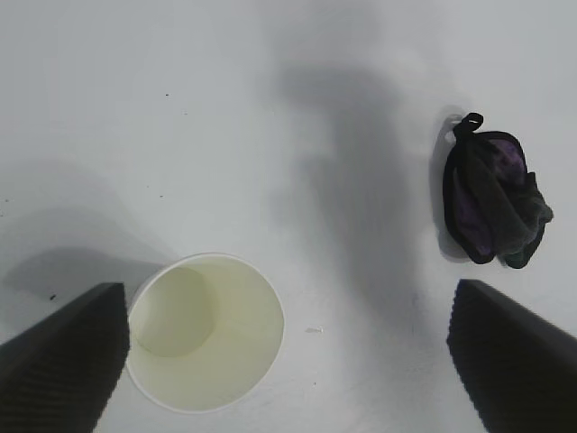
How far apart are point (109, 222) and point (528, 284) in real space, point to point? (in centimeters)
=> ~34.6 cm.
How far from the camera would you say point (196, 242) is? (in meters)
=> ~0.283 m.
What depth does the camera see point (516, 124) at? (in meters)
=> ~0.419 m.
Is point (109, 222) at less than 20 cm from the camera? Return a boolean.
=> False
